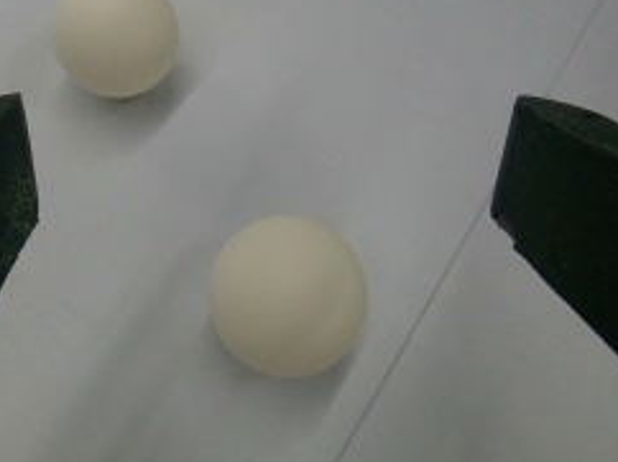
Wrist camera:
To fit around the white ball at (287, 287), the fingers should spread 3.7 cm.
